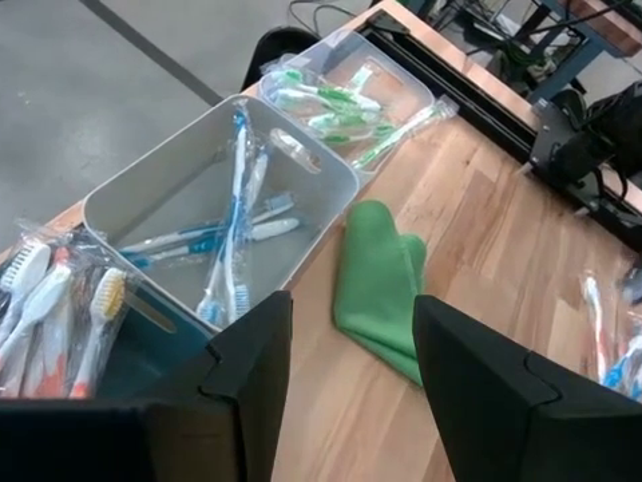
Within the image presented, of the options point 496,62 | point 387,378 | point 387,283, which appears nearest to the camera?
point 387,378

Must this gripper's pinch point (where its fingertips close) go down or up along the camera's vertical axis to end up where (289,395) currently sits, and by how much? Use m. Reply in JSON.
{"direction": "down", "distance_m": 0.103}

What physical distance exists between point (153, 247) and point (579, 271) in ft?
1.773

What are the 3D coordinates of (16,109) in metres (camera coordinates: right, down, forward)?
(-0.959, -0.415, 1.339)

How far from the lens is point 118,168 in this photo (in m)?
1.373

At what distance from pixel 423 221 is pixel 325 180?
0.166 metres

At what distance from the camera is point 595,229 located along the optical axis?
2.144ft

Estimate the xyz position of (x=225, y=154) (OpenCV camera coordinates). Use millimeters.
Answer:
(-91, -82, 410)

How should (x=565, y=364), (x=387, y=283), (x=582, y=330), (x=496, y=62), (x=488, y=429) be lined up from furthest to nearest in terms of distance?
1. (x=496, y=62)
2. (x=582, y=330)
3. (x=565, y=364)
4. (x=387, y=283)
5. (x=488, y=429)

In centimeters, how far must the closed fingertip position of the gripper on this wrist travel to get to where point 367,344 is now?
29.2

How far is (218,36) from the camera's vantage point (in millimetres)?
1933

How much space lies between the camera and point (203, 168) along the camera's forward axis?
1.300ft

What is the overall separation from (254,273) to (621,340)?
1.551ft

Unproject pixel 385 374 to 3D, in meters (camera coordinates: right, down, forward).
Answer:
(0.058, 0.119, 0.387)

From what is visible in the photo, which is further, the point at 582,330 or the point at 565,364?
the point at 582,330

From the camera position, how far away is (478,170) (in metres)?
0.610

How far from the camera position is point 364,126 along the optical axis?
0.483 meters

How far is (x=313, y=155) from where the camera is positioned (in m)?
0.392

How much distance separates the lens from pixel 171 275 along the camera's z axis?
1.129 feet

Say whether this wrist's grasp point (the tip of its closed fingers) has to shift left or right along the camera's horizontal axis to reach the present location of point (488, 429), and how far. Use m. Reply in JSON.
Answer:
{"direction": "right", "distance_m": 0.018}

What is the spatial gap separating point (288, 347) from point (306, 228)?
0.328 m

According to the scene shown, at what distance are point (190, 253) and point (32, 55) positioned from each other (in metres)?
1.561

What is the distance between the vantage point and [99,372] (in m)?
0.247

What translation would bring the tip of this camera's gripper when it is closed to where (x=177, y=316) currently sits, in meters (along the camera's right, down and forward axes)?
(-0.096, 0.026, 0.153)

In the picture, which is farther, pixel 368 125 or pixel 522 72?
pixel 522 72

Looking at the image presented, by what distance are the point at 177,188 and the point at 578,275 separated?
1.702 feet
